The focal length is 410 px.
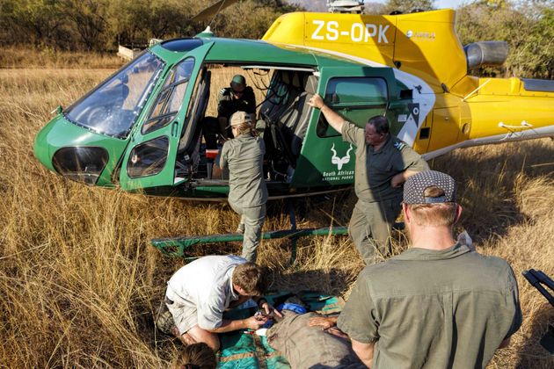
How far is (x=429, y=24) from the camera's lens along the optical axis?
5336mm

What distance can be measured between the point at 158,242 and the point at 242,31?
19593mm

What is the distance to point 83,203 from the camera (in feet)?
14.3

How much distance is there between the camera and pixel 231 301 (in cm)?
338

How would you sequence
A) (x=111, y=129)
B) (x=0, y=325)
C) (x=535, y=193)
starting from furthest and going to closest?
1. (x=535, y=193)
2. (x=111, y=129)
3. (x=0, y=325)

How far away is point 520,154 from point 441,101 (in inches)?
160

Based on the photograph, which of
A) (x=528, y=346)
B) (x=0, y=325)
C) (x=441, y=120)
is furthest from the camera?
(x=441, y=120)

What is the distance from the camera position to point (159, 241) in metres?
3.98

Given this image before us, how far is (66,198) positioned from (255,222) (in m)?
2.20

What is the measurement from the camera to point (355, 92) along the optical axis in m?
4.45

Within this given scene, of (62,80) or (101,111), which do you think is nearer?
(101,111)

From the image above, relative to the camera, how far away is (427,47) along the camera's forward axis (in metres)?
5.36

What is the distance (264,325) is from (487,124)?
404 centimetres

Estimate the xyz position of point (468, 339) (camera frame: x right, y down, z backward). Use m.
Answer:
(0.77, 0.63, -1.67)

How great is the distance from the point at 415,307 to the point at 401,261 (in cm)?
19

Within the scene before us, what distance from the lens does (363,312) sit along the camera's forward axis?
1760 mm

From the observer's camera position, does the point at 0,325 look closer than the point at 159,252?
Yes

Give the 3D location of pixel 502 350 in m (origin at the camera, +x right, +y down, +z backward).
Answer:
(1.87, 1.37, -3.42)

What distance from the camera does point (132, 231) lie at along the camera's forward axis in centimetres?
422

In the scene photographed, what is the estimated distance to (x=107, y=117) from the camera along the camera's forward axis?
4.17 metres

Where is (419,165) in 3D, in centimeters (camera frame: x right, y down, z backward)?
(134, -18, -388)

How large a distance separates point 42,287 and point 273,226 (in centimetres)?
268
